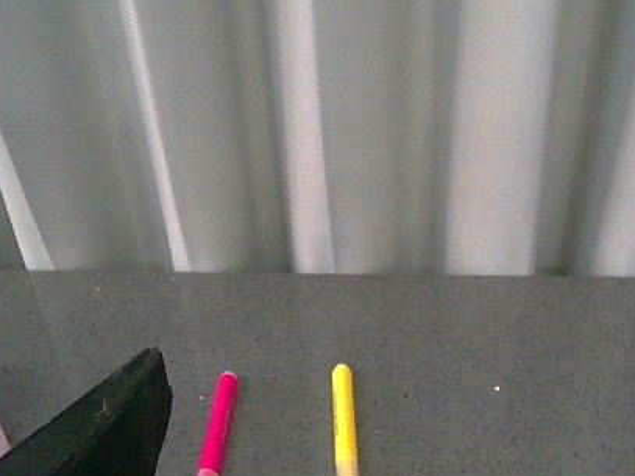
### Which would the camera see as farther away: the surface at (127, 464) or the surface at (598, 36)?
The surface at (598, 36).

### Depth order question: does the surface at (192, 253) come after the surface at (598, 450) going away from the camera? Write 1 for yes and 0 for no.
1

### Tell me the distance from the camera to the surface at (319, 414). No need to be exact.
19 inches.

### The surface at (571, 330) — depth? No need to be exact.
22 inches.

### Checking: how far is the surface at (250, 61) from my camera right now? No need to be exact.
23 inches.

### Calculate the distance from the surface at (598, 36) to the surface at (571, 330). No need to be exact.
11 inches.

